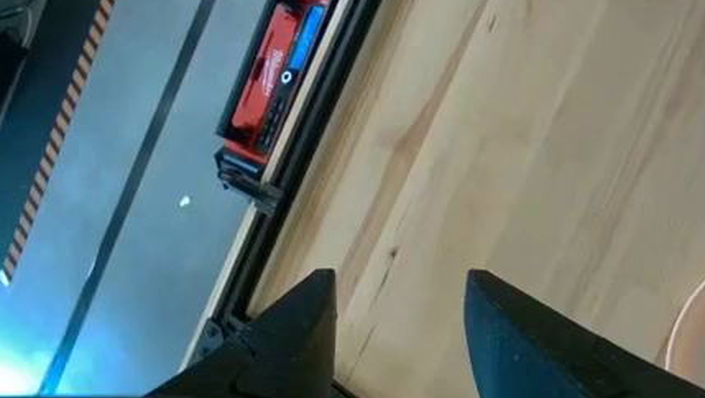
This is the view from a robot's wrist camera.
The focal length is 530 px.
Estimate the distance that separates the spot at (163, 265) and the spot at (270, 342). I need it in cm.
186.4 cm

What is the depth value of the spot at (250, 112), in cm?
114.9 cm

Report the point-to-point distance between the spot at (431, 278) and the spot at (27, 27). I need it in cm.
279.8 cm

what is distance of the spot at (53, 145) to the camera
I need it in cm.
225.3 cm

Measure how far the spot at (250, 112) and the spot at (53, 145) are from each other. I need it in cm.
152.1 cm

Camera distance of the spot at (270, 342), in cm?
7.3 cm

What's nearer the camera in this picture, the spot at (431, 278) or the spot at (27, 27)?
the spot at (431, 278)

